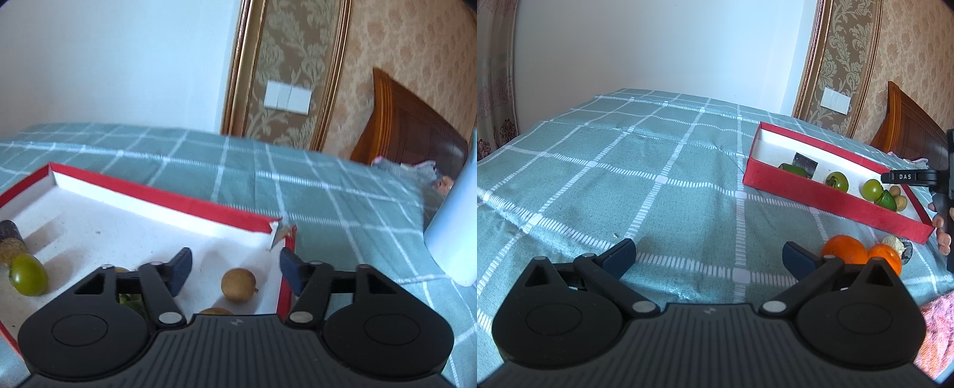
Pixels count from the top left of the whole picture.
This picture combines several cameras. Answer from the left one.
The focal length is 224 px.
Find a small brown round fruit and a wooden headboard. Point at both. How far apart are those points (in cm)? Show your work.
Small brown round fruit: pixel (239, 285), depth ≈ 15.1 cm
Wooden headboard: pixel (411, 131), depth ≈ 83.0 cm
Gap in the image plane ≈ 97.1 cm
Depth gap = 83.0 - 15.1 = 67.9 cm
Distance = √(gap in the image plane² + depth gap²) = √(97.1² + 67.9²) = 118.5 cm
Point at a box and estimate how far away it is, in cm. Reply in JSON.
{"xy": [209, 208], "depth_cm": 20.4}
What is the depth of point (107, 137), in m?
0.398
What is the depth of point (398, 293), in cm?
6.1
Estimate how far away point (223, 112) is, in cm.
66.1
